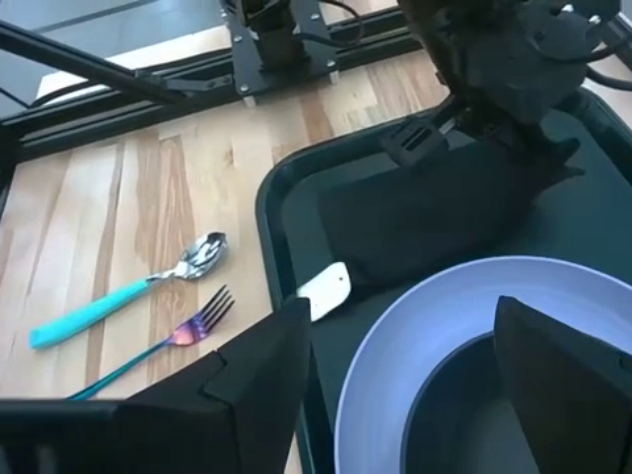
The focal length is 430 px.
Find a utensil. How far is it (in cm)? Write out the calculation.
Location: (199, 258)
Edge pixels: (34, 348), (226, 242)
Size in the image = sqrt((226 - 34)**2 + (348 - 242)**2) = 219 px
Real size ~ 19.1 cm
Distance = focal length * real size / size in the image = 430 * 19.1 / 219 = 37.5 cm
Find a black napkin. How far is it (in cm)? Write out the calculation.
Location: (414, 219)
Edge pixels: (330, 248), (573, 168)
Size in the image = sqrt((573 - 330)**2 + (248 - 168)**2) = 256 px
Real size ~ 22.2 cm
Distance = focal length * real size / size in the image = 430 * 22.2 / 256 = 37.3 cm
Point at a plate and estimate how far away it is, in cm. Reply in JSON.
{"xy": [440, 316], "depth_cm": 33.0}
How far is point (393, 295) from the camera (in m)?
0.365
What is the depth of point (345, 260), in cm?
38.3
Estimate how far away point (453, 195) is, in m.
0.406
